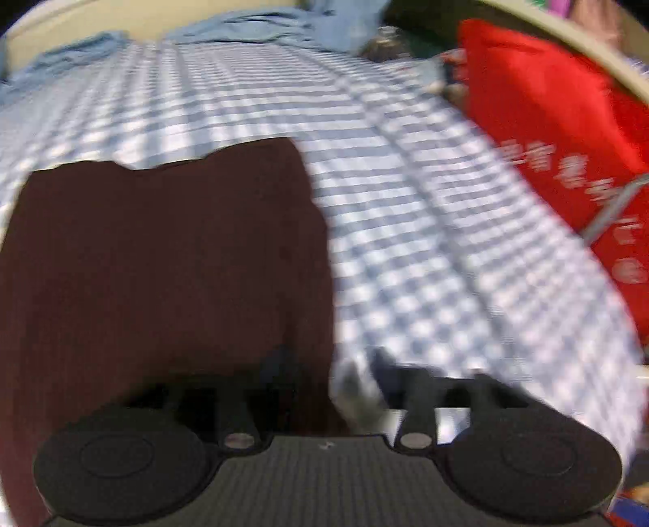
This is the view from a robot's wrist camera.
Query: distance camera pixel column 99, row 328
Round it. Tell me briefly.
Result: I'd estimate 6in.
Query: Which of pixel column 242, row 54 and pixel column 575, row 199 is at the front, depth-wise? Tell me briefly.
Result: Pixel column 575, row 199 sits closer.
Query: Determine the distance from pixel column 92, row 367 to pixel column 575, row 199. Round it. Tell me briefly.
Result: Straight line: 24in.
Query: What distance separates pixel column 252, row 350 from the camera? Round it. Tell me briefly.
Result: I'd say 7in.
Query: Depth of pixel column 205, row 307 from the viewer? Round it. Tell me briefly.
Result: That's 7in.
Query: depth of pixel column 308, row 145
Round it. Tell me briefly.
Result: Pixel column 308, row 145 sits about 13in away.
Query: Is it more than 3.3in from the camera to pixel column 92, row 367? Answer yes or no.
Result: Yes.
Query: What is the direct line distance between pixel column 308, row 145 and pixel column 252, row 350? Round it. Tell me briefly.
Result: I'd say 10in.
